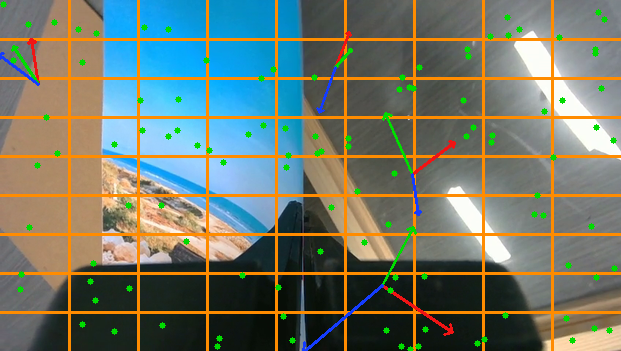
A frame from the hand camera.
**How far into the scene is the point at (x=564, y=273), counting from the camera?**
Looking through the camera, the point at (x=564, y=273) is about 18.8cm away.

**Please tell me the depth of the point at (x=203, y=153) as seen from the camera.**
The scene depth at the point at (x=203, y=153) is 23.8cm.

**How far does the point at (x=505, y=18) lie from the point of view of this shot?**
The point at (x=505, y=18) has a depth from the camera of 16.9cm.

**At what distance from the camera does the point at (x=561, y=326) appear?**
In this image, the depth of the point at (x=561, y=326) is roughly 19.0cm.

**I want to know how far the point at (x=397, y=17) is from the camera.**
Judging by eye, the point at (x=397, y=17) is 18.7cm from the camera.

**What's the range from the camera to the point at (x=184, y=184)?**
The distance from the camera to the point at (x=184, y=184) is 25.1cm.

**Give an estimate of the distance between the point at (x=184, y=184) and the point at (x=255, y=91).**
The estimated distance from the point at (x=255, y=91) to the point at (x=184, y=184) is 9.8cm.

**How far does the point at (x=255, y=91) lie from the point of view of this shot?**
Seen from the camera, the point at (x=255, y=91) lies at a depth of 21.3cm.

